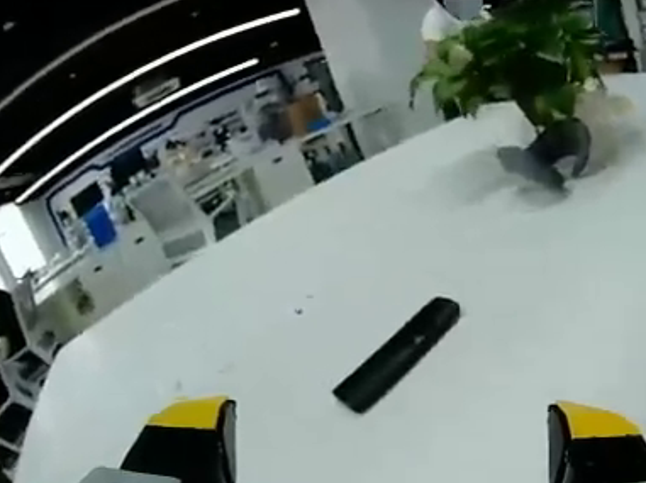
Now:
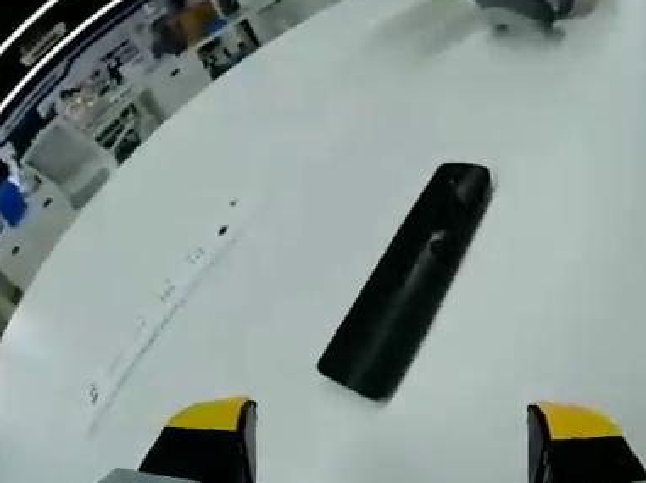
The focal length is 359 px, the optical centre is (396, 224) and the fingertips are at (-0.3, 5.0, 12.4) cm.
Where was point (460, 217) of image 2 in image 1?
[433, 332]
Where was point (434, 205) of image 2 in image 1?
[422, 321]
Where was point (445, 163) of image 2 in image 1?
[437, 296]
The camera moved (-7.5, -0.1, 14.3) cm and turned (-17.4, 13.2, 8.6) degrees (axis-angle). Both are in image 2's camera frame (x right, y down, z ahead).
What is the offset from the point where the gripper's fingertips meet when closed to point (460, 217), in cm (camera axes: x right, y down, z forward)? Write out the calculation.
In image 1: (433, 332)
Lens distortion: small
Corrected for the turn = (433, 332) rotated by (17.4, -13.2, -8.6) degrees = (357, 220)
Parallax in x = 357 − 460 = -103 px
Pixels from centre = 357 − 396 = -39 px
Depth = (focal length × move right − pixels from centre × move ahead) / parallax = (359 × (-7.5) − (-39) × 14.3) / (-103) = (-2692.5 − (-557.7)) / (-103) = -2134.8 / (-103) = 20.7 cm
Right of the camera = (x − centre x) × depth / focal length = (460 − 396) × 20.7 / 359 = 3.7 cm
Down from the camera = (y − centre y) × depth / focal length = (217 − 224) × 20.7 / 359 = -0.4 cm
Offset = (right, down, depth) − fingertips = (3.7, -0.4, 20.7) − (-0.3, 5.0, 12.4) = (4.0, -5.4, 8.3) cm
Between the fingers? no
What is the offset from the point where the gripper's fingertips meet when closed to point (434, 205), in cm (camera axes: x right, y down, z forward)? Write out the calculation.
In image 1: (422, 321)
Lens distortion: small
Corrected for the turn = (422, 321) rotated by (17.4, -13.2, -8.6) degrees = (345, 211)
Parallax in x = 345 − 434 = -89 px
Pixels from centre = 345 − 396 = -51 px
Depth = (focal length × move right − pixels from centre × move ahead) / parallax = (359 × (-7.5) − (-51) × 14.3) / (-89) = (-2692.5 − (-729.3)) / (-89) = -1963.2 / (-89) = 22.1 cm
Right of the camera = (x − centre x) × depth / focal length = (434 − 396) × 22.1 / 359 = 2.3 cm
Down from the camera = (y − centre y) × depth / focal length = (205 − 224) × 22.1 / 359 = -1.2 cm
Offset = (right, down, depth) − fingertips = (2.3, -1.2, 22.1) − (-0.3, 5.0, 12.4) = (2.6, -6.2, 9.7) cm
Between the fingers? no
